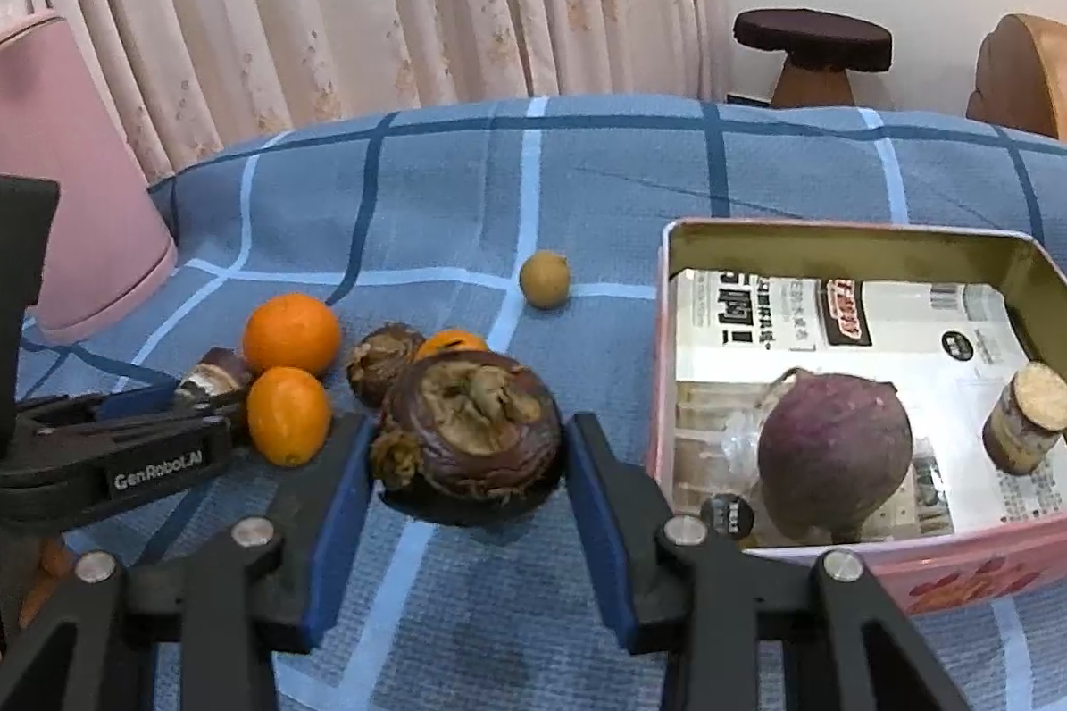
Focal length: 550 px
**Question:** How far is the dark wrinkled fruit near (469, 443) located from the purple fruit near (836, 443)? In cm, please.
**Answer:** Somewhere around 9.9 centimeters.

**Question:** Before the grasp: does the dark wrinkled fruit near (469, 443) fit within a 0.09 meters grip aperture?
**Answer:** yes

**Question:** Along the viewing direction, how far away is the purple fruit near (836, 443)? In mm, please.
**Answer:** Maybe 117 millimeters.

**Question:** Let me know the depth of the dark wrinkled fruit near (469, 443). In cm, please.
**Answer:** Around 10.4 centimeters.

